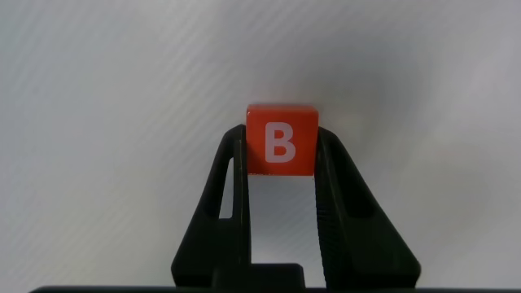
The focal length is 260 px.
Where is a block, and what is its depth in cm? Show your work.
Pixel: (281, 124)
Edges: (246, 139), (316, 140)
Size in pixels = √((316 − 246)² + (140 − 139)²) = 70 px
Real size ≈ 3.0 cm
Depth = focal length × real size ÷ size in pixels = 260 × 3.0 ÷ 70 = 11.1 cm
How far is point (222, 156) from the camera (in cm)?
10.5
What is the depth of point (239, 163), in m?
0.099
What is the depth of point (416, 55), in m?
0.119
